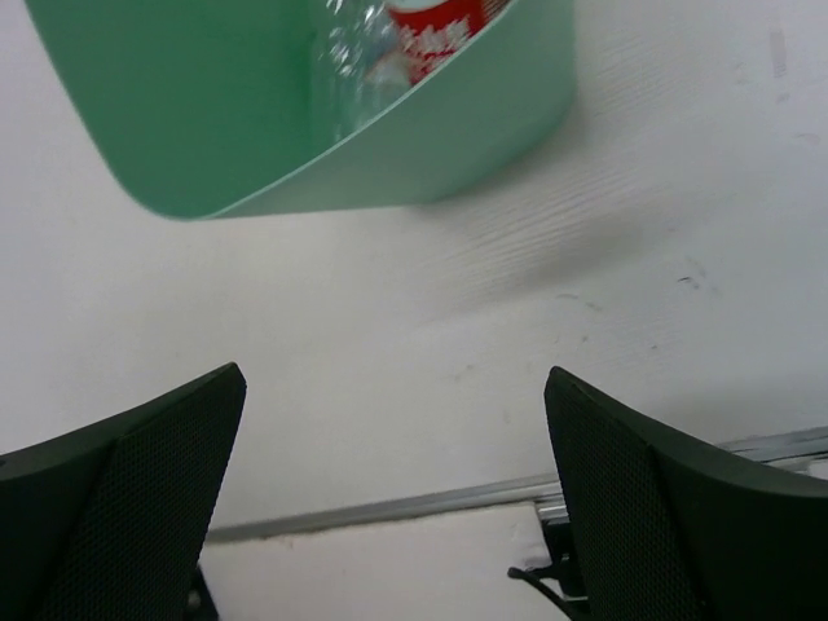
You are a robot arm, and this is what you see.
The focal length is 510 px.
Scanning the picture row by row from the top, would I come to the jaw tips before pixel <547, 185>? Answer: No.
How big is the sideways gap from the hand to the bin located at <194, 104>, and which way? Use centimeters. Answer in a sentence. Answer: To line the gripper up with the bin located at <194, 104>, it needs to move 11cm to the left.
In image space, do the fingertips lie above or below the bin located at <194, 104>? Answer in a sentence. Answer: The fingertips appear below the bin located at <194, 104> in the picture.
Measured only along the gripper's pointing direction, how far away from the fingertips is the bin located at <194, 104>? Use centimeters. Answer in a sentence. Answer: The forward distance from the fingertips along the tool axis to the bin located at <194, 104> is 16cm.
